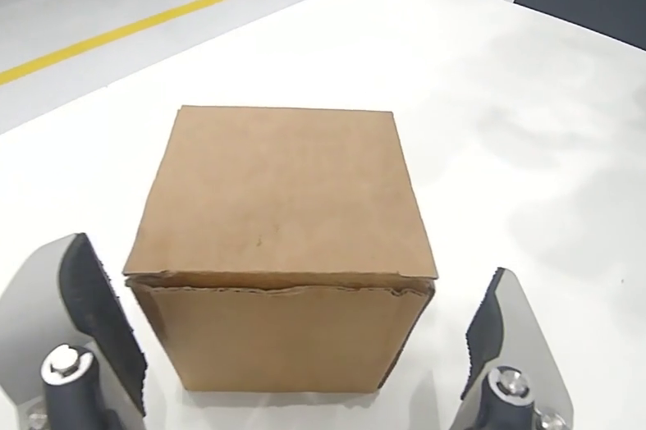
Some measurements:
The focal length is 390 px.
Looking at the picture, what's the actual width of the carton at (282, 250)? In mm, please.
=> ~81 mm
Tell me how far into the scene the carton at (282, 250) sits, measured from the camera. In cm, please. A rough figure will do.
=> ~11 cm
